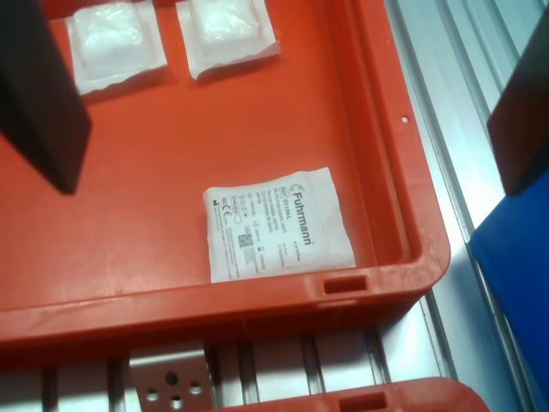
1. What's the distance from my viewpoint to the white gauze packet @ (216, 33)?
about 390 mm
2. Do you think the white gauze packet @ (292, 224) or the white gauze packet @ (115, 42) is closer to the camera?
the white gauze packet @ (292, 224)
